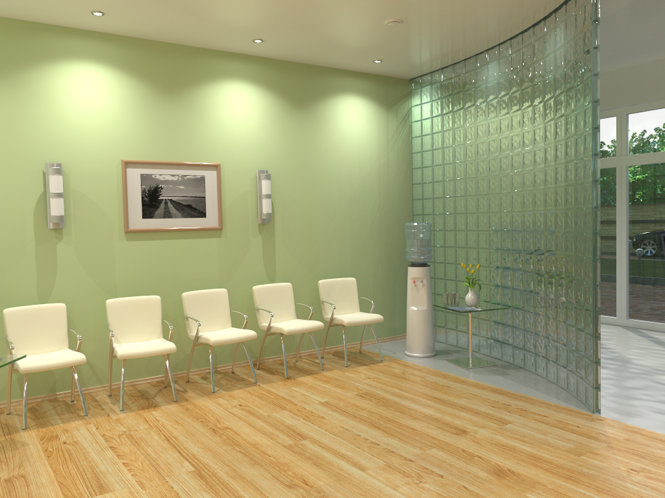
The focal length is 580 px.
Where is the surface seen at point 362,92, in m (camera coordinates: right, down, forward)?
(0.37, -1.91, 7.02)

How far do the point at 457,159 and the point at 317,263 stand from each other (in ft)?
6.71

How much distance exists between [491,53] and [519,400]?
3611 millimetres

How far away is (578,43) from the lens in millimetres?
4644

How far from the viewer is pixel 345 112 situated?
22.6ft

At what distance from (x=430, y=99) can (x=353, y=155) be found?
47.6 inches

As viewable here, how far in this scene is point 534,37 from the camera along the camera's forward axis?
545 cm

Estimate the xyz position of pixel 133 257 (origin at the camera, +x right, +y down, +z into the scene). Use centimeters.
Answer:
(-192, 8, 556)

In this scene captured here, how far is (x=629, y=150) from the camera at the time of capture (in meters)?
7.79

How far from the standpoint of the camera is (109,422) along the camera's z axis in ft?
14.9

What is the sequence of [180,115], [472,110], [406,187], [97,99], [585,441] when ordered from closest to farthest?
[585,441], [97,99], [180,115], [472,110], [406,187]

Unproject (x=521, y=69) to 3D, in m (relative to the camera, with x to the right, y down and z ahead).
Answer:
(1.86, -1.78, 5.68)

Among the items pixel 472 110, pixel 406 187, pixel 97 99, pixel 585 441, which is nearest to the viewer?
pixel 585 441

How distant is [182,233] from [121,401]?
5.78ft

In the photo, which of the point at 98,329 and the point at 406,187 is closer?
the point at 98,329

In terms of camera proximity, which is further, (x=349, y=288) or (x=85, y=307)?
(x=349, y=288)

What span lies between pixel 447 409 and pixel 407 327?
1.93m

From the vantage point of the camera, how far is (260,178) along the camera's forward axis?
618cm

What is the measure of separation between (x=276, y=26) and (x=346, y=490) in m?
4.03

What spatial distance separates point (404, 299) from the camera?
749cm

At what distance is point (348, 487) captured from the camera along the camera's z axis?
3331 millimetres

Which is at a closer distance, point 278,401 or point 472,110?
point 278,401

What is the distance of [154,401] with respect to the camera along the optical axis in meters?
5.05
